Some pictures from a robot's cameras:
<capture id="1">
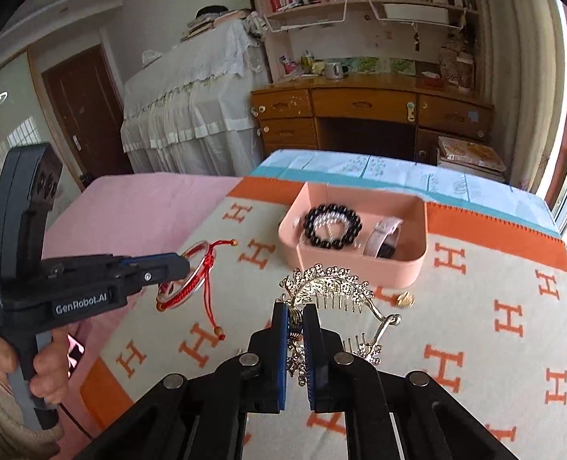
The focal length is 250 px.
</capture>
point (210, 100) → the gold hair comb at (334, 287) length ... 141.0 cm
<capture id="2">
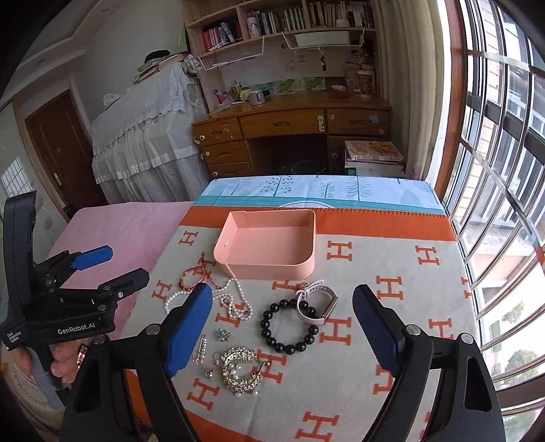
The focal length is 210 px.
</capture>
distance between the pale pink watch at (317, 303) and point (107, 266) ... 87.6 cm
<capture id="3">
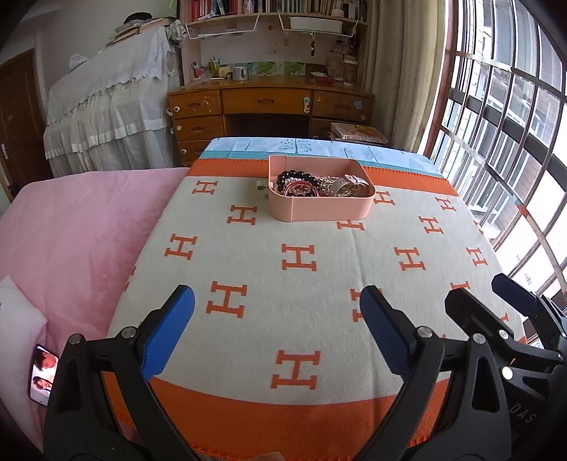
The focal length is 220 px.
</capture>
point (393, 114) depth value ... 86.1 cm
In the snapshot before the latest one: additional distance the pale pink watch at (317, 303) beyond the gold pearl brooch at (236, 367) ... 5.7 cm
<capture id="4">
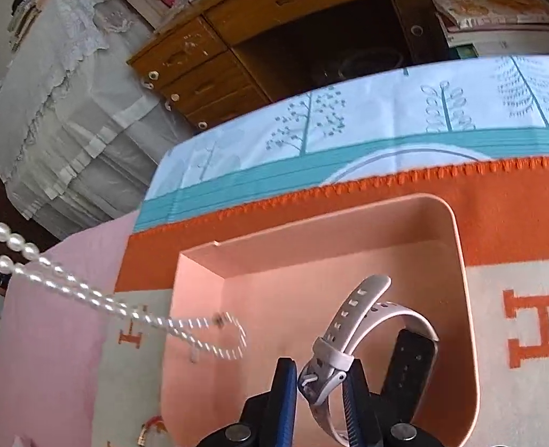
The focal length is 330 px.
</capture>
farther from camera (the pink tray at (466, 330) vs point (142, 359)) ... point (142, 359)
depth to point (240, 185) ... 32.9 cm
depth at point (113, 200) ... 155.0 cm
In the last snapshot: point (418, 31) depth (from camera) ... 75.7 cm
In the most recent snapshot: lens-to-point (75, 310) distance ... 71.2 cm
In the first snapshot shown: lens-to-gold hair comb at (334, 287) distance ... 15.2 cm
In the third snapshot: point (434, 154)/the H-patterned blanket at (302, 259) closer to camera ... the H-patterned blanket at (302, 259)
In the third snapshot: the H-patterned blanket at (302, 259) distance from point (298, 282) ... 3.8 cm
